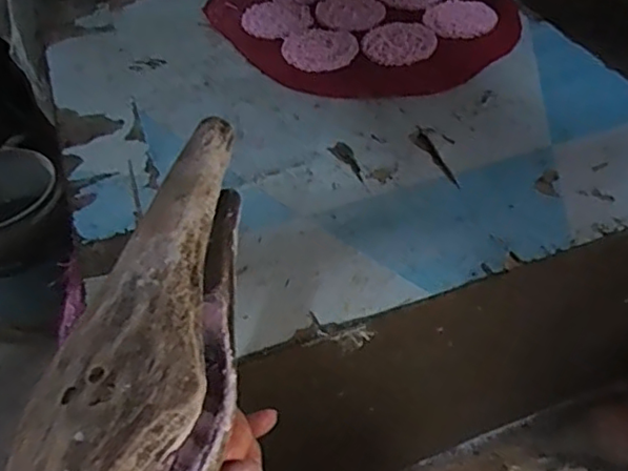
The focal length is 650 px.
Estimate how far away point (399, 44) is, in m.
0.683
